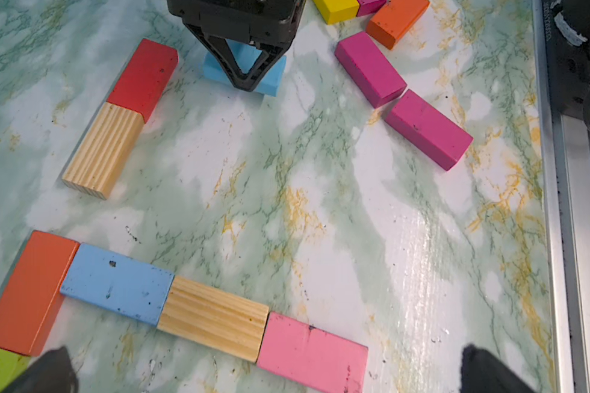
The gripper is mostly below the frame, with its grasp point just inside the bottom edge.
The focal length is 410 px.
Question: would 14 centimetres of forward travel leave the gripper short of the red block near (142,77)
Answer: Yes

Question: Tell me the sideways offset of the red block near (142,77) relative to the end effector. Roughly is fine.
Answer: Left by 9 centimetres

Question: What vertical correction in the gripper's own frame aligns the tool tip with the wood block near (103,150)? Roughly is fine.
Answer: Down by 4 centimetres

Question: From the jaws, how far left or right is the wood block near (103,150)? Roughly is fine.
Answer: Left by 10 centimetres

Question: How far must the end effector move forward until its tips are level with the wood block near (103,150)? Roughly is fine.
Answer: 18 centimetres

